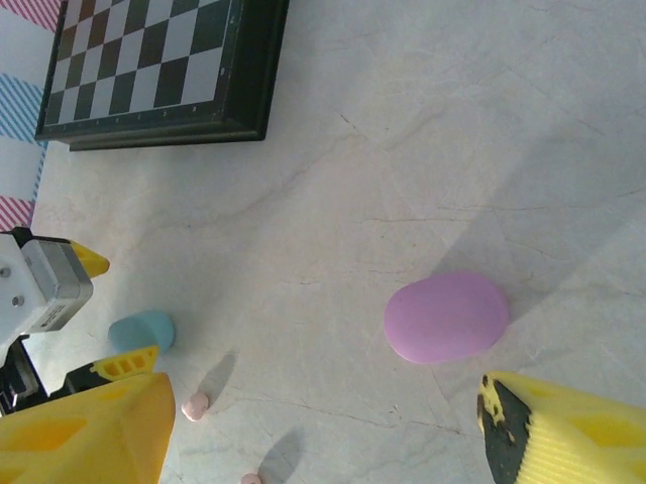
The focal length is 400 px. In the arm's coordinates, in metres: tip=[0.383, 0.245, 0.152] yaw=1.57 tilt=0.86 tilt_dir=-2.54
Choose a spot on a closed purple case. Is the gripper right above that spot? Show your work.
Closed purple case: pixel (446, 315)
Going straight down, the gripper lands at: (458, 359)
Error right in the image ≈ -0.003 m
Error up in the image ≈ 0.021 m
Image right, in the arm's axes = (cos(yaw), sin(yaw)) = (cos(1.57), sin(1.57)) = (0.001, 1.000)
Image up, in the arm's axes = (-sin(yaw), cos(yaw)) = (-1.000, 0.001)
Move = error right × image right + error up × image up = -0.003 × (0.001, 1.000) + 0.021 × (-1.000, 0.001) = (-0.021, -0.003) m
Target = tip + move = (0.383, 0.245) + (-0.021, -0.003) = (0.362, 0.242) m
Length of the move = √((-0.021)² + (-0.003)²) = 0.021 m
Lined up (within 0.02 m)? 0.021 ≥ 0.02, so no
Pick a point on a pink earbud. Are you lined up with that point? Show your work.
Pink earbud: pixel (195, 405)
Going straight down, the gripper lands at: (458, 359)
Error right in the image ≈ -0.207 m
Error up in the image ≈ -0.041 m
Image right, in the arm's axes = (cos(yaw), sin(yaw)) = (cos(1.57), sin(1.57)) = (0.001, 1.000)
Image up, in the arm's axes = (-sin(yaw), cos(yaw)) = (-1.000, 0.001)
Move = error right × image right + error up × image up = -0.207 × (0.001, 1.000) + (-0.041) × (-1.000, 0.001) = (0.041, -0.207) m
Target = tip + move = (0.383, 0.245) + (0.041, -0.207) = (0.424, 0.038) m
Length of the move = √(0.041² + (-0.207)²) = 0.211 m
Lined up (within 0.02 m)? 0.211 ≥ 0.02, so no
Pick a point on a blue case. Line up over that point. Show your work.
Blue case: pixel (141, 330)
Going straight down, the gripper lands at: (458, 359)
Error right in the image ≈ -0.257 m
Error up in the image ≈ 0.016 m
Image right, in the arm's axes = (cos(yaw), sin(yaw)) = (cos(1.57), sin(1.57)) = (0.001, 1.000)
Image up, in the arm's axes = (-sin(yaw), cos(yaw)) = (-1.000, 0.001)
Move = error right × image right + error up × image up = -0.257 × (0.001, 1.000) + 0.016 × (-1.000, 0.001) = (-0.016, -0.257) m
Target = tip + move = (0.383, 0.245) + (-0.016, -0.257) = (0.367, -0.012) m
Length of the move = √((-0.016)² + (-0.257)²) = 0.257 m
Lined up to begin with (within 0.02 m)? 0.257 ≥ 0.02, so no
